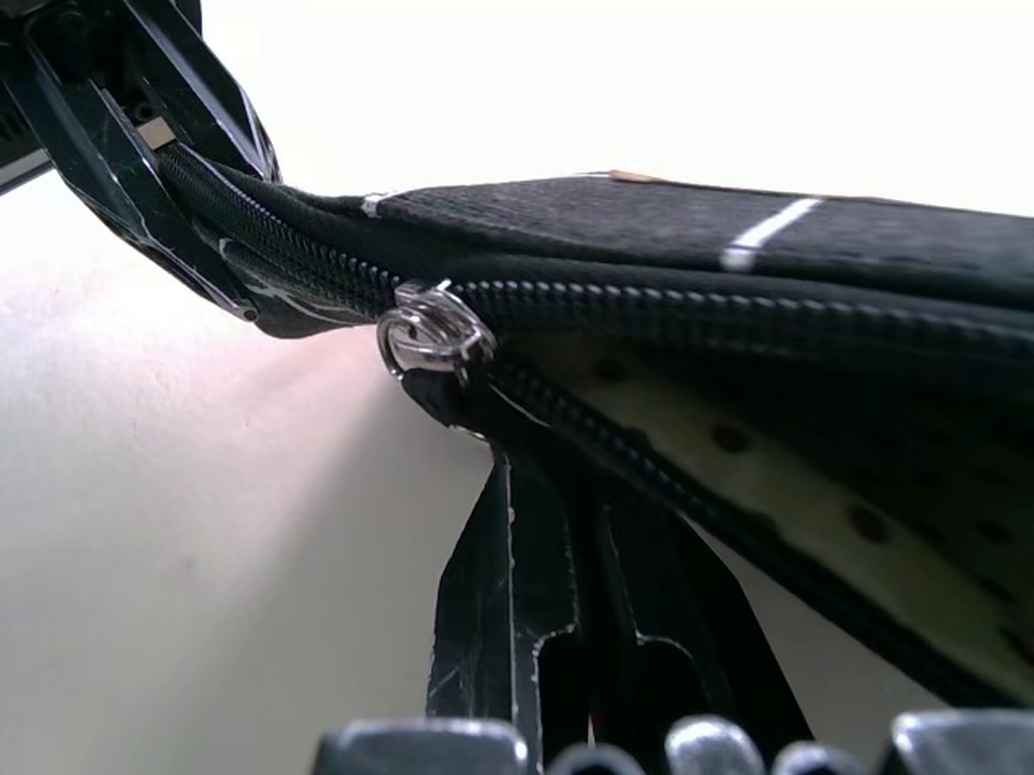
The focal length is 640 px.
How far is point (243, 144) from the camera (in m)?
0.110
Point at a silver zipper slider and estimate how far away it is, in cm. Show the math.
Location: (428, 339)
Edges: (395, 295), (468, 385)
Apparent span = sqrt((468 - 395)**2 + (385 - 295)**2) = 116 px
True span ~ 1.2 cm
Distance = focal length * true span / apparent span = 640 * 1.2 / 116 = 6.6 cm
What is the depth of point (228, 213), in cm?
9.1
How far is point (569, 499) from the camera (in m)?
0.068
